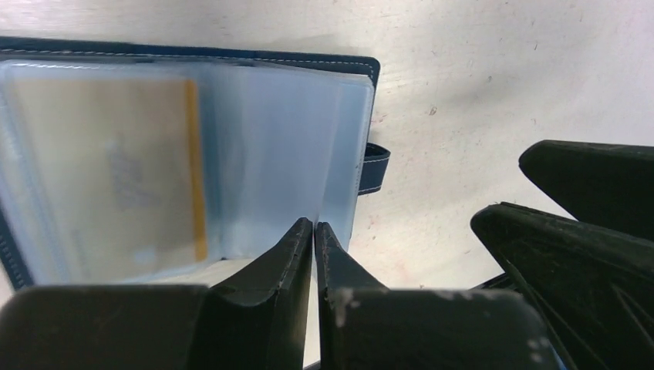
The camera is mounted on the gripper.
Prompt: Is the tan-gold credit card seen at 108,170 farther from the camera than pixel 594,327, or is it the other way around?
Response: tan-gold credit card seen at 108,170

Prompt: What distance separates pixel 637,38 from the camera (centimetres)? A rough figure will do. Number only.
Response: 25

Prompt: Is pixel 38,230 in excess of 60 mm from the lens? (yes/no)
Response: yes

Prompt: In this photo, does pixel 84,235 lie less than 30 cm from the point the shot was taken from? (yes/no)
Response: yes

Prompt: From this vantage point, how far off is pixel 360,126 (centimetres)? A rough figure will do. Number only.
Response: 15

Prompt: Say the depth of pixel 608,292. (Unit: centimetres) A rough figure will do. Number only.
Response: 8

